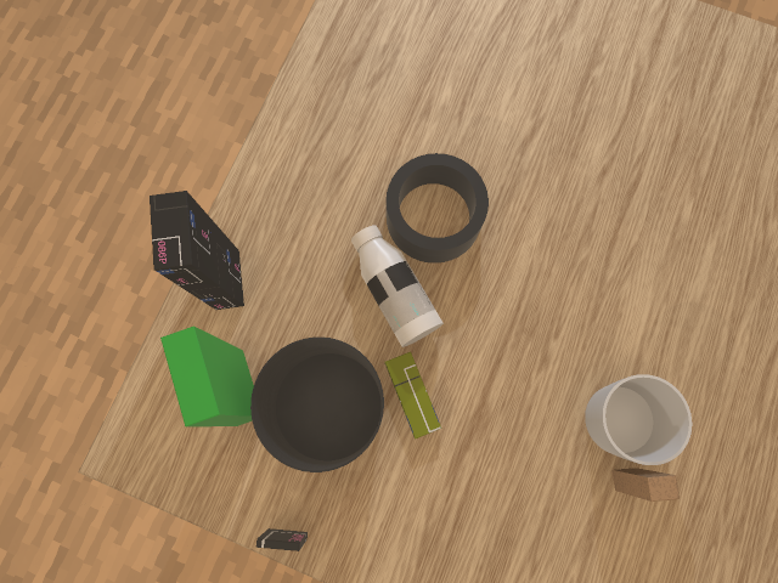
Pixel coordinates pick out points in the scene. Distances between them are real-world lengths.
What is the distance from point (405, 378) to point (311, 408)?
97 mm.
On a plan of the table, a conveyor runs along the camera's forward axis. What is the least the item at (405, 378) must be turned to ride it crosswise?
68 deg.
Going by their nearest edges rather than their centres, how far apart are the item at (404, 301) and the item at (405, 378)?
7 mm.
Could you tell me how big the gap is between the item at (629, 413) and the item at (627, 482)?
7 mm.
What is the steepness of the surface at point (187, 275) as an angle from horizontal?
90 deg.
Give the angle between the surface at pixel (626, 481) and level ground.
90 deg.
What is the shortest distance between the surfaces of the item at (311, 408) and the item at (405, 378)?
13 mm.
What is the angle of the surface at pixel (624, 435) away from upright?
90 deg.
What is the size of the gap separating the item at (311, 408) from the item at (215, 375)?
10 mm.
